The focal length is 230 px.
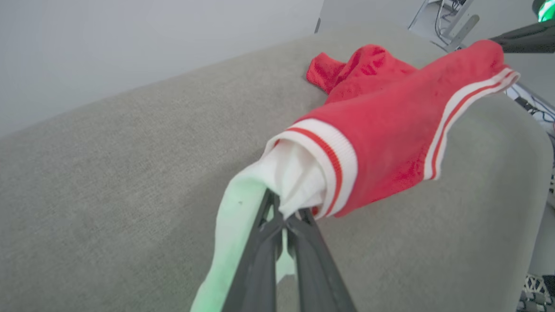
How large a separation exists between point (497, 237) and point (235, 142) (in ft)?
1.247

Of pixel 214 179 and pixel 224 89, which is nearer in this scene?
pixel 214 179

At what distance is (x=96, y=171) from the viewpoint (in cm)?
25.9

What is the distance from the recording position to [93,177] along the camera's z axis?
0.832ft

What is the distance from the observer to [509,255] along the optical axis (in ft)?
0.964

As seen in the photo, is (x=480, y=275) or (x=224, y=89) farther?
(x=224, y=89)

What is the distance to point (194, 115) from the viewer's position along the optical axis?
334mm

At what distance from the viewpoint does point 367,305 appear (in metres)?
0.216

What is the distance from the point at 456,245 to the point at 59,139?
0.500 m

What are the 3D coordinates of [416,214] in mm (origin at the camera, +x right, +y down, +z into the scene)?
(173, 73, 287)

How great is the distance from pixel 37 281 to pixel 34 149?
0.162 m

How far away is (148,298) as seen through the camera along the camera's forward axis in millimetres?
191

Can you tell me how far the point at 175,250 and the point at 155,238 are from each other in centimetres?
2.3

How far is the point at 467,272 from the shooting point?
0.860 ft

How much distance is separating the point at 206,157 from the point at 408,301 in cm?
26.7

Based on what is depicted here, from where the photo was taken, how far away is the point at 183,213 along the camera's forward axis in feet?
0.786

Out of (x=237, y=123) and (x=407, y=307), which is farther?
(x=237, y=123)

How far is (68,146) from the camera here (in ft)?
0.904

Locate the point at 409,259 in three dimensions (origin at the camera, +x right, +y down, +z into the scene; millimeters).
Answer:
(145, 113, 251)

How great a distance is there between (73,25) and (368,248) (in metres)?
0.462

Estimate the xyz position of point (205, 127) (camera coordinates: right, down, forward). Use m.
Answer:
(-0.097, -0.038, 0.321)
